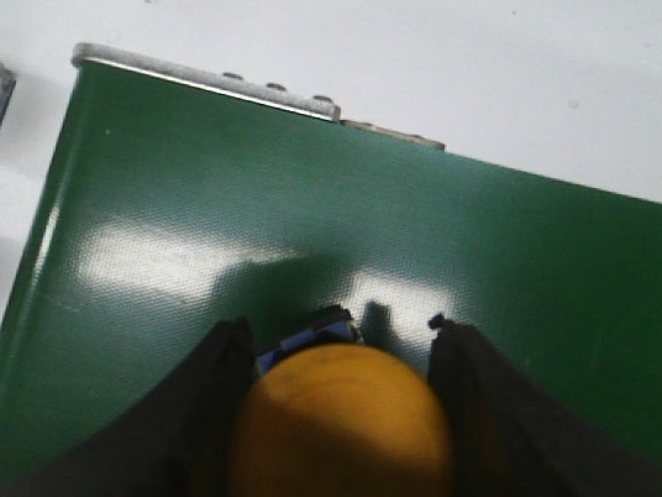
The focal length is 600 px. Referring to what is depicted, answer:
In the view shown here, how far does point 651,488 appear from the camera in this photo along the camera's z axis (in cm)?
6.8

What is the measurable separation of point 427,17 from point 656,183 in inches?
4.67

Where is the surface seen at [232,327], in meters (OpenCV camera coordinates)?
(-0.019, 0.016, 0.121)

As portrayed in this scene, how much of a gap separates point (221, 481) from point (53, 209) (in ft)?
0.34

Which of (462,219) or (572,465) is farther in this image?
(462,219)

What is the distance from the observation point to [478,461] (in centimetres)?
9.7

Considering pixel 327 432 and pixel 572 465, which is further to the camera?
pixel 327 432

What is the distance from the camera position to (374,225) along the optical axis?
176mm

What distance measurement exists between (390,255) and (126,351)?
7.9cm

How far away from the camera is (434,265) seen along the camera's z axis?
0.18 m

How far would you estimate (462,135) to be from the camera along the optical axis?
0.821 ft

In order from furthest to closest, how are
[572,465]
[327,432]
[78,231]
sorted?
[78,231] > [327,432] > [572,465]

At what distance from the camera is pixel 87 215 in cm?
17.3

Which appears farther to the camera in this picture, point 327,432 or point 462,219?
point 462,219

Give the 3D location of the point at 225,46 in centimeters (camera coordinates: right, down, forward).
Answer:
(-4.3, -8.3, 24.8)

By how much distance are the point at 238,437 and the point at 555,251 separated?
0.11 metres

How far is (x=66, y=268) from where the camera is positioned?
6.75 inches

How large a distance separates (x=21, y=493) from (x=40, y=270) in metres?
0.12

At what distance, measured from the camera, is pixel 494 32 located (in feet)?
0.83

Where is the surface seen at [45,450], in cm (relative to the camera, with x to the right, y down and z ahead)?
(-7.7, 5.4, 16.7)

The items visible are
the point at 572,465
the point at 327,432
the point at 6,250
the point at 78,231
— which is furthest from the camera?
the point at 6,250

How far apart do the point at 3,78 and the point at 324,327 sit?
0.573 ft

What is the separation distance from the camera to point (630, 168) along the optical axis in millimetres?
253
